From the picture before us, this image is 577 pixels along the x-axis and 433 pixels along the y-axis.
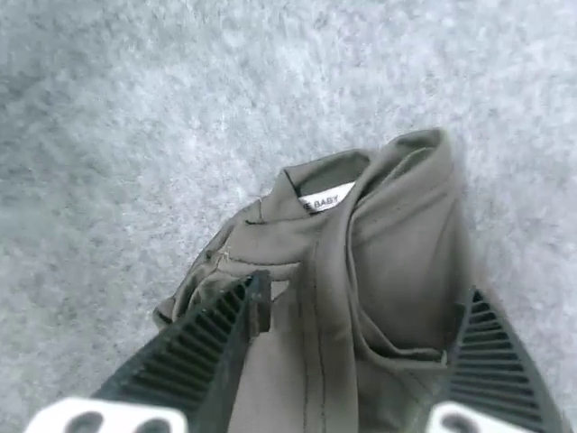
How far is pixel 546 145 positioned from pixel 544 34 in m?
0.051

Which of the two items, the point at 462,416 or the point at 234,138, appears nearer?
the point at 462,416

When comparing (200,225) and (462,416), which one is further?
(200,225)

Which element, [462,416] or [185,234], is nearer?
[462,416]

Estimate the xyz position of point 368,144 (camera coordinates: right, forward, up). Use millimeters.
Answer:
(32, 182, 32)

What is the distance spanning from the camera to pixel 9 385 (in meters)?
0.174

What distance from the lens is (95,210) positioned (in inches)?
6.84

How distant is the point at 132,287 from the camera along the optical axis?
0.581ft

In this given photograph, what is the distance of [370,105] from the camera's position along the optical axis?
0.181 meters

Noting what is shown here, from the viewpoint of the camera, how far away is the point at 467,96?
185 mm

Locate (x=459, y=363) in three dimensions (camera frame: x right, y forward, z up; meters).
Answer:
(0.036, 0.091, -0.032)

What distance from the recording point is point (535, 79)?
18.7 centimetres

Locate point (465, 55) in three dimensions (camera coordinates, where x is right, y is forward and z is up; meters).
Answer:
(0.076, 0.184, 0.073)

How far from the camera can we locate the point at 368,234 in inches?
6.41

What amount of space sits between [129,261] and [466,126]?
0.162m

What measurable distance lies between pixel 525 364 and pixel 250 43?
15.3 centimetres

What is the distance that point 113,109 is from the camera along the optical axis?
171 millimetres

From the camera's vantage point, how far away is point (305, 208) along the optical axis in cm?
16.8

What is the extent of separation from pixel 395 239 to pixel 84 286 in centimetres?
13.3

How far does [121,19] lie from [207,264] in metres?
0.108

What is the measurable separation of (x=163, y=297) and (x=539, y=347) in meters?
0.178
